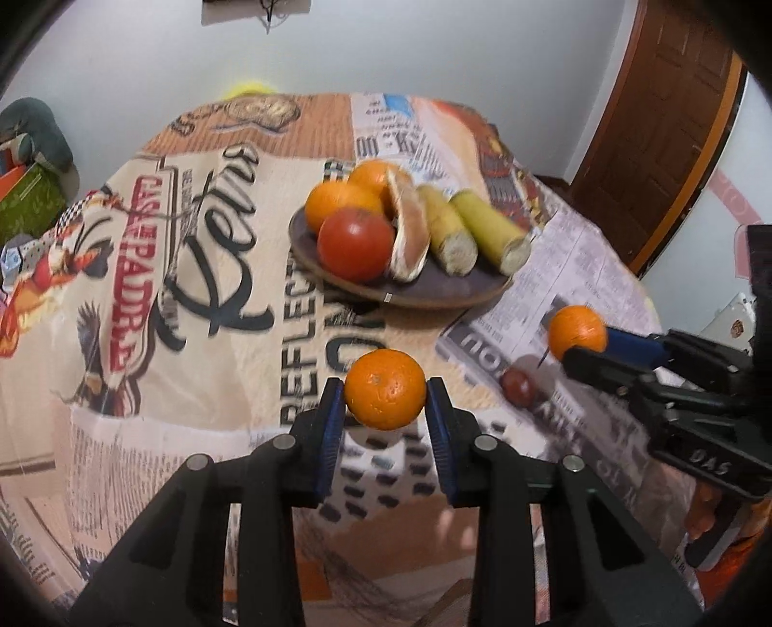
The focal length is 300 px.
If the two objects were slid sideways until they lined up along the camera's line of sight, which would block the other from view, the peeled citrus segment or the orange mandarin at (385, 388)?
the orange mandarin

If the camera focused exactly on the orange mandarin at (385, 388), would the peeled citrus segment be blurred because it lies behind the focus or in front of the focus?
behind the focus

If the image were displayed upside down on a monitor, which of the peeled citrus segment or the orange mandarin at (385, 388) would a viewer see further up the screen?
the orange mandarin

